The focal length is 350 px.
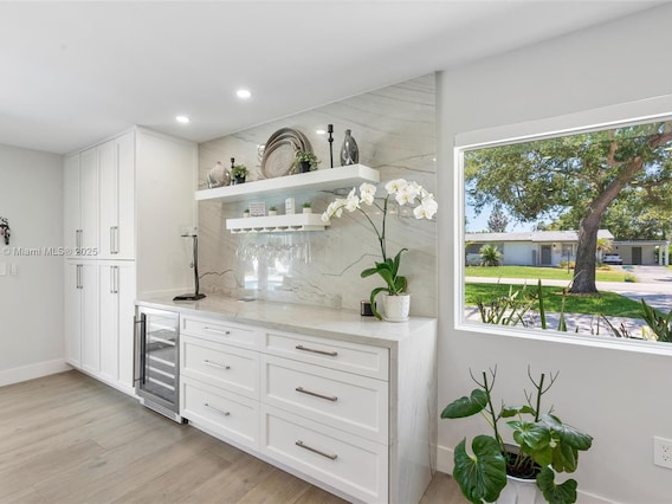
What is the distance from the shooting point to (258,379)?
2.11m

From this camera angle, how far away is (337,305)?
2.57 m

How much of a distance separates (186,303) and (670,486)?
9.76 ft

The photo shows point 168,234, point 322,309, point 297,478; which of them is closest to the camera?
point 297,478

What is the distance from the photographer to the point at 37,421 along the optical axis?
2642 millimetres

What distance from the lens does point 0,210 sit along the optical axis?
341cm

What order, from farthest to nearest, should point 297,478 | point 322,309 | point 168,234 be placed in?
point 168,234 → point 322,309 → point 297,478

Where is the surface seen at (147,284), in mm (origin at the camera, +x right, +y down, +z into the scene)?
(-1681, 289, 3046)

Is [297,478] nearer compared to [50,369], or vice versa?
[297,478]

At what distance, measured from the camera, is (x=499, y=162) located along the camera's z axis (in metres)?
2.12

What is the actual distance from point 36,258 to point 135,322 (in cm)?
179

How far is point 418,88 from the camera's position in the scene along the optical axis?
88.0 inches

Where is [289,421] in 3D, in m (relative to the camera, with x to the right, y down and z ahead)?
(-0.27, 0.97, 1.99)

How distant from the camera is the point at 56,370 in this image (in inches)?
147

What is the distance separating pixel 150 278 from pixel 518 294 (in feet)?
9.53

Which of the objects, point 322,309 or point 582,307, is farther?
point 322,309

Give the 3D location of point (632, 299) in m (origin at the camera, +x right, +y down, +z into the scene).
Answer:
(1.48, 0.24, 1.80)

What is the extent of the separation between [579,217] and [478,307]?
2.37 feet

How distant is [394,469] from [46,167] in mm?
4507

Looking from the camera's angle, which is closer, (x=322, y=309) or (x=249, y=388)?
(x=249, y=388)

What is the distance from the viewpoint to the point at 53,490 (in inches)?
74.3

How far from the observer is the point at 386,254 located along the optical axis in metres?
2.35

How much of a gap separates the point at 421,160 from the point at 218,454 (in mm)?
2305
